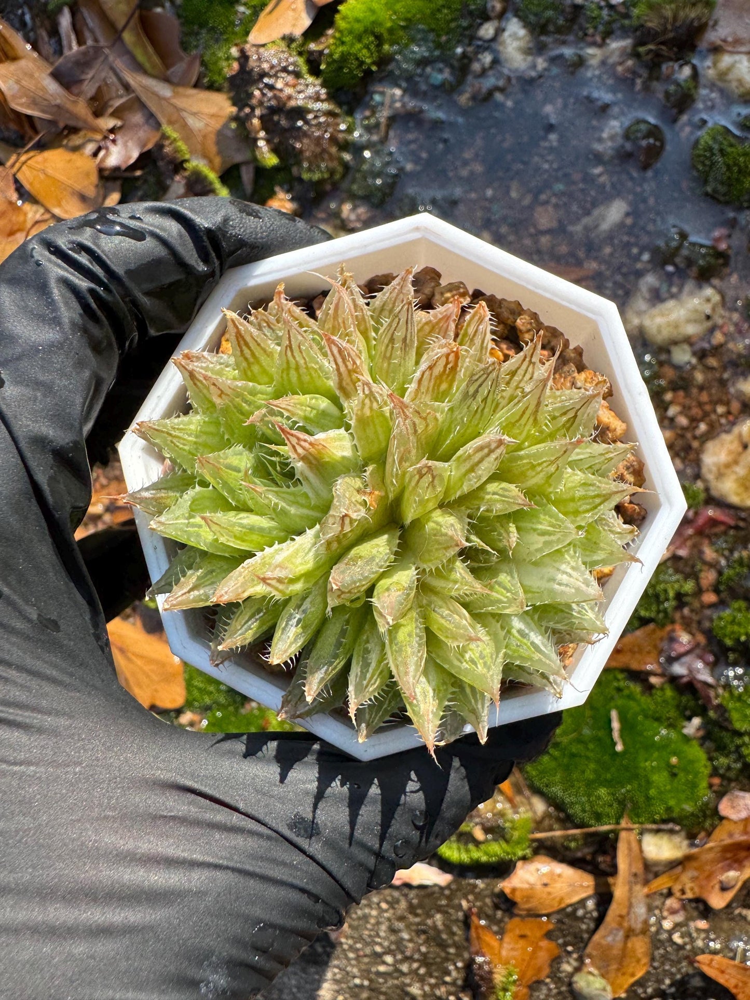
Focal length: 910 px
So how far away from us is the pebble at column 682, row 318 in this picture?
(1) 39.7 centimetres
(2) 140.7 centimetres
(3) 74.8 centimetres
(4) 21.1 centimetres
4
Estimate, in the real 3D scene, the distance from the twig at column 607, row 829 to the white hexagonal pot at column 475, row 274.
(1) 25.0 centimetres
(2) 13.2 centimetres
2
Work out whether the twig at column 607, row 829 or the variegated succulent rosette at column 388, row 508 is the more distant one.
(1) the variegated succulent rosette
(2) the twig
2
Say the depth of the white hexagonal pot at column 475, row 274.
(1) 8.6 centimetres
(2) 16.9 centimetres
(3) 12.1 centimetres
2
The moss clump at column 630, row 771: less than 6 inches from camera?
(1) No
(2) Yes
1
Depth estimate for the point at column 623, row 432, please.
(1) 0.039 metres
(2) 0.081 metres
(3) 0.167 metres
3
